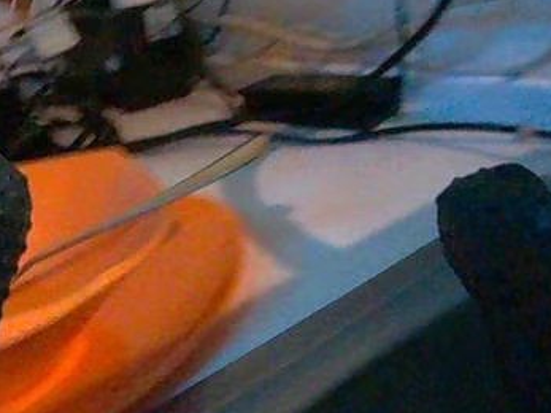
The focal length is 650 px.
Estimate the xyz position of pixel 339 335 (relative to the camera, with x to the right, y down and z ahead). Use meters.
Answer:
(0.025, 0.053, 0.275)

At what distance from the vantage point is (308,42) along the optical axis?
56.1cm

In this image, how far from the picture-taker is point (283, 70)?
23.61 inches

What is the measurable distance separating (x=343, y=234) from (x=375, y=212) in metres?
0.032

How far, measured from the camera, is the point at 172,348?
0.256 metres

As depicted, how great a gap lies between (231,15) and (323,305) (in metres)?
0.421

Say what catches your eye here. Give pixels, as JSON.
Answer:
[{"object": "orange bowl", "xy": [75, 291]}]

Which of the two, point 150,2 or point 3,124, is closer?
point 3,124

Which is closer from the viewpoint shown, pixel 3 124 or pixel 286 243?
pixel 286 243

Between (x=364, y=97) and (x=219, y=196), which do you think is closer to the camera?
(x=219, y=196)

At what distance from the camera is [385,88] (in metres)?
0.490

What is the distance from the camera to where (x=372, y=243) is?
34.3cm

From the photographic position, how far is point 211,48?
0.667 meters

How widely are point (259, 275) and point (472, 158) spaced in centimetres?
17.8

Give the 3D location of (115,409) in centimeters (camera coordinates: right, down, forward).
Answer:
(-5.8, 7.2, 22.9)

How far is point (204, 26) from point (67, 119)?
7.06 inches

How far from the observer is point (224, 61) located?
65.7 centimetres

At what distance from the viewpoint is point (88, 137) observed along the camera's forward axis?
53.5cm
